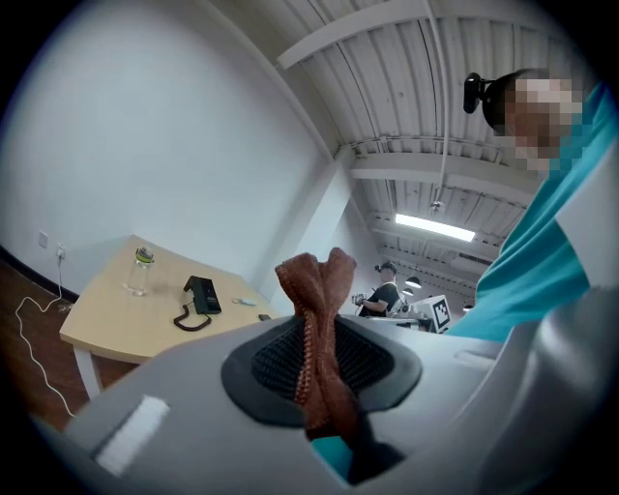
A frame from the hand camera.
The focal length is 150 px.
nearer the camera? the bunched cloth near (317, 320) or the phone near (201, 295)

bunched cloth

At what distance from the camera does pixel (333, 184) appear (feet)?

5.8

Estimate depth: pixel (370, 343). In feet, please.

0.2

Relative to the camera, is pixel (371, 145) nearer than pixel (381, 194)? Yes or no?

yes

